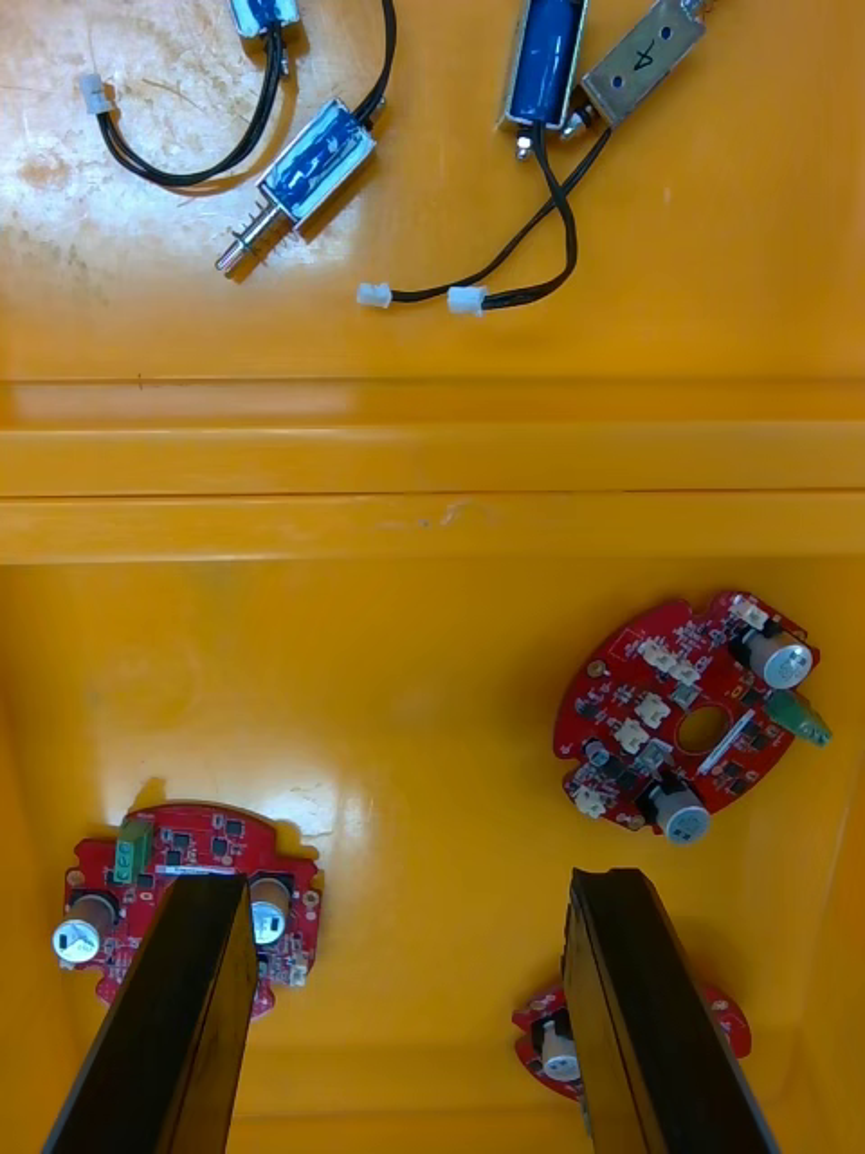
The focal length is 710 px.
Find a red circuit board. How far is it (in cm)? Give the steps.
Pixel: (611, 687)
Endpoints: (554, 736), (769, 691)
Size in the image = √((769 - 554)² + (736 - 691)²) = 220 px
Physical size ≈ 7.5 cm
Depth = focal length · physical size / size in the image = 710 · 7.5 / 220 = 24.2 cm
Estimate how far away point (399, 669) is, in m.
0.234
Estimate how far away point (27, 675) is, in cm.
23.2
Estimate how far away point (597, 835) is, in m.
0.258
